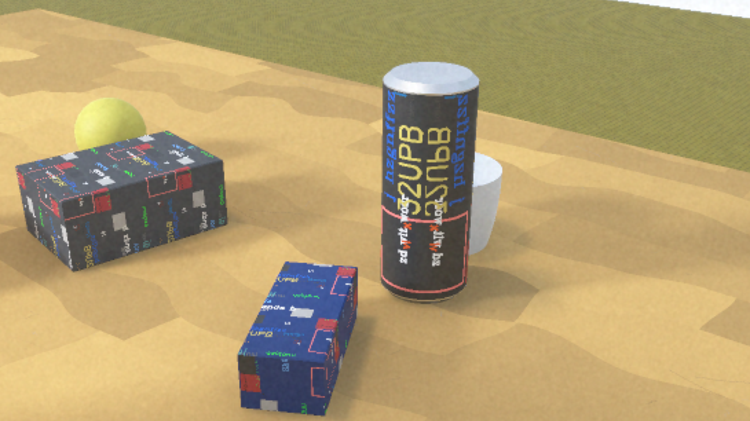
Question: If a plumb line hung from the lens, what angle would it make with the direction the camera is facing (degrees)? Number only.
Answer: 66

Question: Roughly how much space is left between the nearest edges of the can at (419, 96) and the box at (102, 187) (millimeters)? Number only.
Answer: 133

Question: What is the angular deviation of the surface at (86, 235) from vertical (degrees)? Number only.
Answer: 0

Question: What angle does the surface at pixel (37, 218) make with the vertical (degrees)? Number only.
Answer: 0

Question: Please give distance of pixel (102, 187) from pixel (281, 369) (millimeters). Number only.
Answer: 212

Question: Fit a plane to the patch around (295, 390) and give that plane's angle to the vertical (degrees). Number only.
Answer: 0

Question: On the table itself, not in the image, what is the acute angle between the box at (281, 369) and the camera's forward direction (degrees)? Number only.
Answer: 8

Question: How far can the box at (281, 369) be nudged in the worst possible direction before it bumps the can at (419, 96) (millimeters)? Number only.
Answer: 28

